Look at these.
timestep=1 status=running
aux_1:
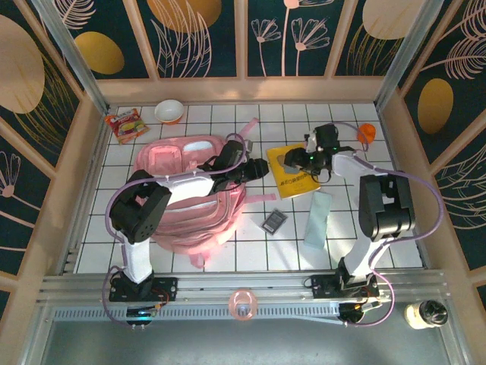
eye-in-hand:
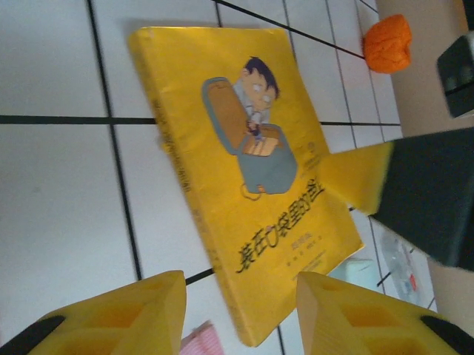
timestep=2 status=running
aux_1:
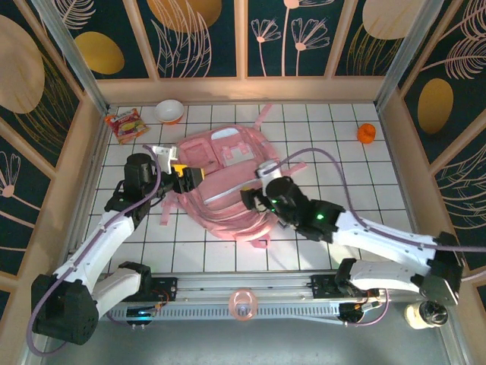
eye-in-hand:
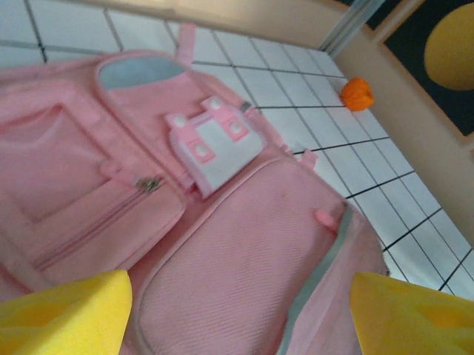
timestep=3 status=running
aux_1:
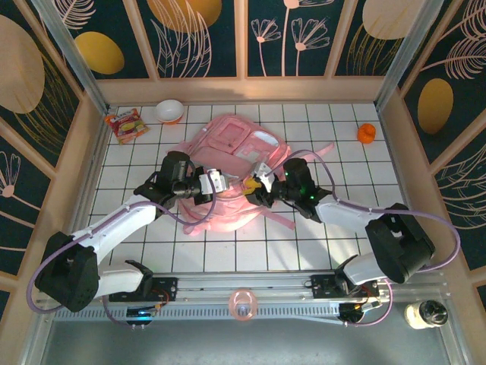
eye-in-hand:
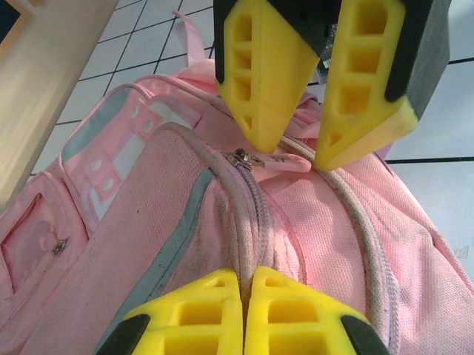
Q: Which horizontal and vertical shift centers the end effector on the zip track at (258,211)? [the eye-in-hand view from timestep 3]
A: right by 0.7 cm, up by 1.4 cm
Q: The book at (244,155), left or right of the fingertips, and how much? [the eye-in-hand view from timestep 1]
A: right by 0.4 cm
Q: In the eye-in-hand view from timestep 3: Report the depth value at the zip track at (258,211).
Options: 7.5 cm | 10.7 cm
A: 10.7 cm
